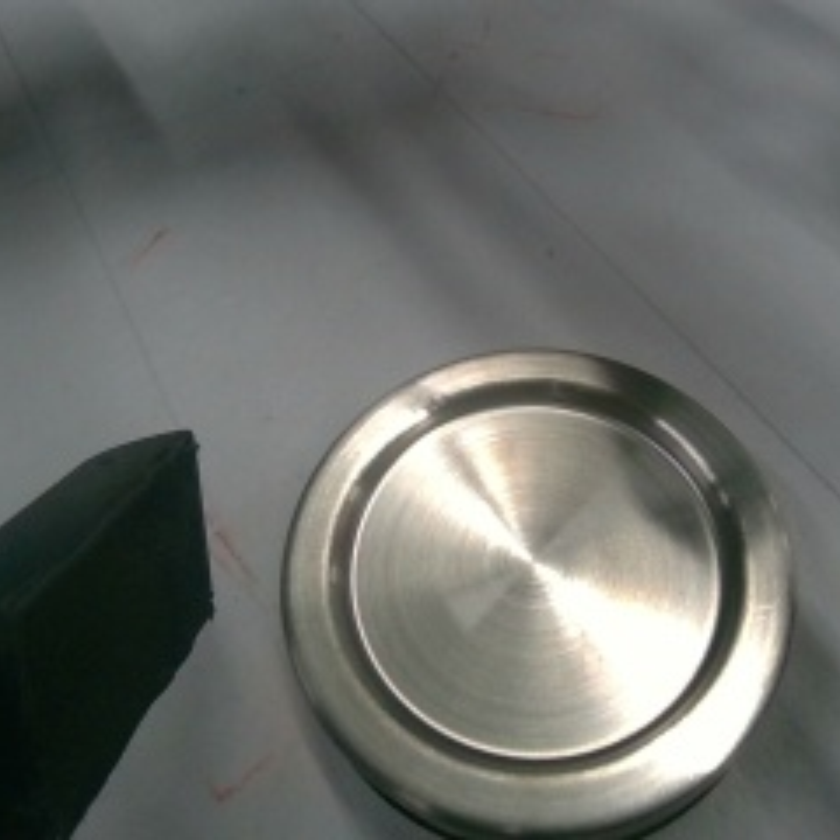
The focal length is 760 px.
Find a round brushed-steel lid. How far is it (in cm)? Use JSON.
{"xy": [537, 565], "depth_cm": 10.8}
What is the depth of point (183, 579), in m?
0.082
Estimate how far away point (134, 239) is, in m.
0.173
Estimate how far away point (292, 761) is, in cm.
11.3
